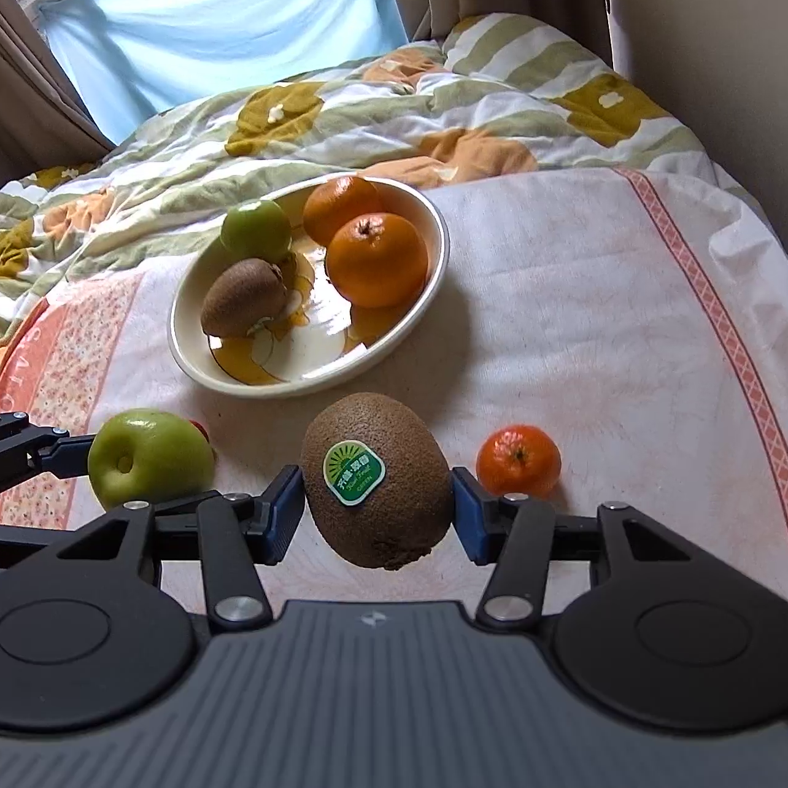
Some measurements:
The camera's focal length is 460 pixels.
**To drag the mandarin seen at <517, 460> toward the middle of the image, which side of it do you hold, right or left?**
left

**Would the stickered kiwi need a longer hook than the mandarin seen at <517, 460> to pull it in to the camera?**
no

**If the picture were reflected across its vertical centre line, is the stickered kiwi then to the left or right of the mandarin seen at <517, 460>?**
right

